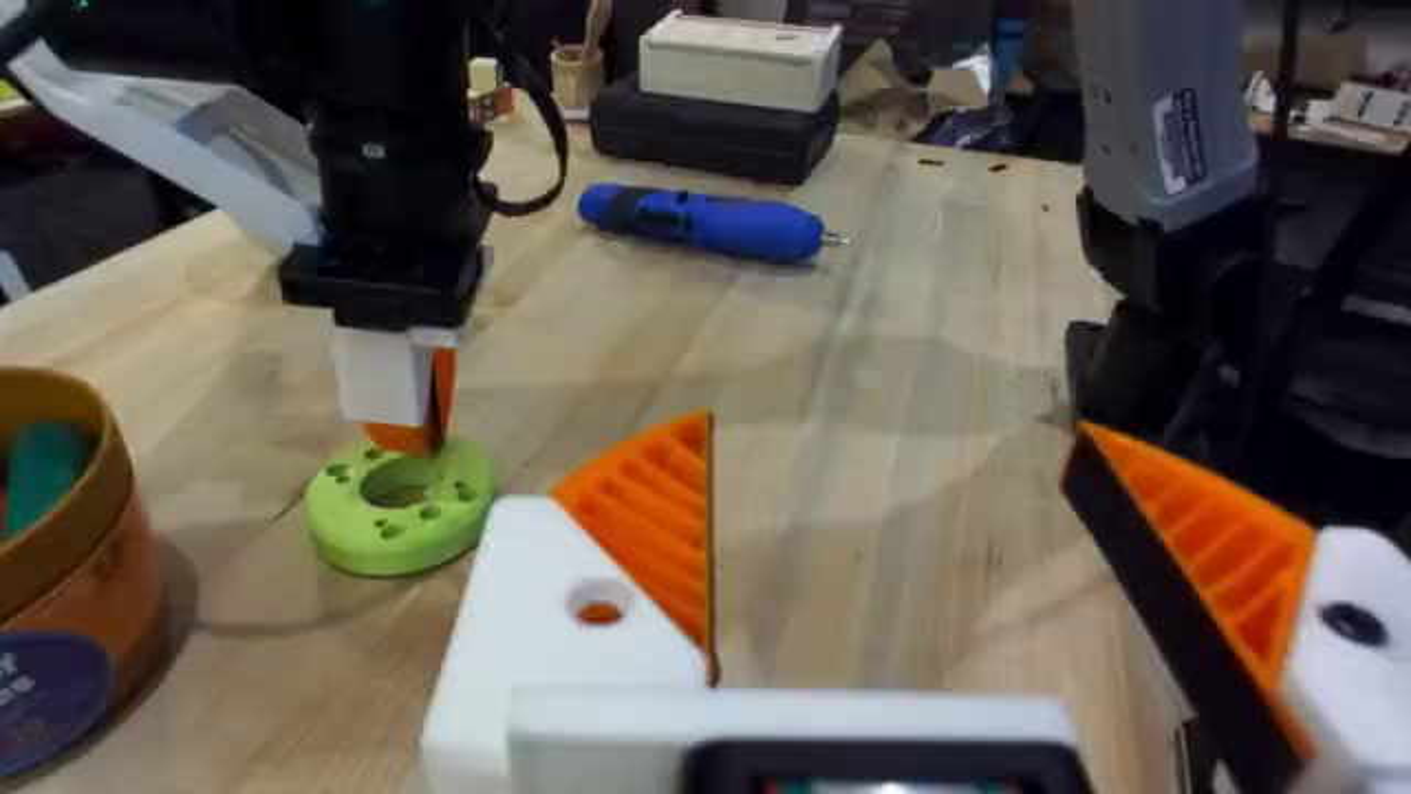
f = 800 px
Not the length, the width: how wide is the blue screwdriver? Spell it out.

Four centimetres.

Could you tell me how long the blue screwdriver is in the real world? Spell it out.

Twenty-three centimetres.

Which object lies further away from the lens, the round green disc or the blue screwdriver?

The blue screwdriver.

